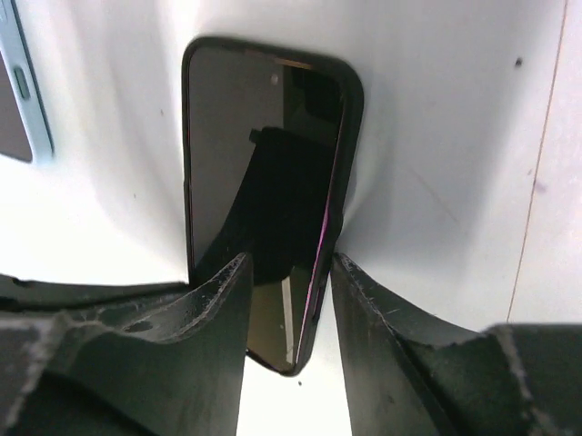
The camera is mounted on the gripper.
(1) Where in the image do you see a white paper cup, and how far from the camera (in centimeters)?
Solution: This image doesn't seem to have a white paper cup in it.
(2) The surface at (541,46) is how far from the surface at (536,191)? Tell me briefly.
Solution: The estimated distance from the surface at (541,46) to the surface at (536,191) is 4.0 centimetres.
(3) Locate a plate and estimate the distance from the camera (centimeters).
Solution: I'd need a view that shows the plate, and this one doesn't.
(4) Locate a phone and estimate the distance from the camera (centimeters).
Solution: (245,128), 14.6 centimetres
